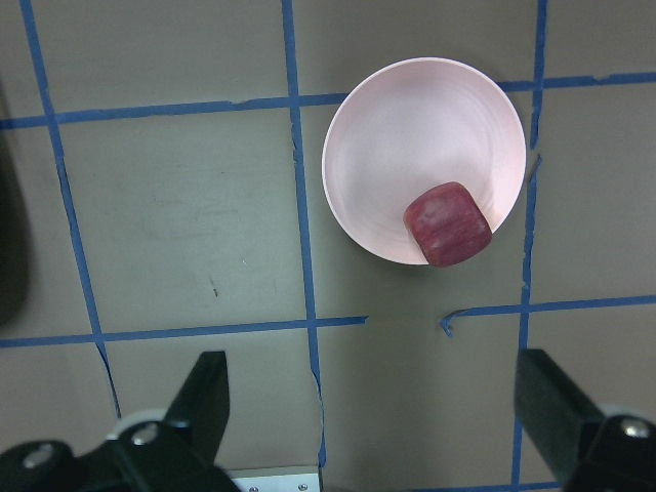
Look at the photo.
Operator: Does the apple measure wider than 10 centimetres across?
Robot: no
Operator: I want to know how far the apple is from the camera. Measure in cm. Number only.
Robot: 42.8
Operator: Taking depth into account, what's the distance between the apple at (447, 222) and the plate at (410, 133) in cm? Number only.
Robot: 10.4
Operator: Compute the depth of the plate in camera coordinates. Measure in cm. Number only.
Robot: 47.4
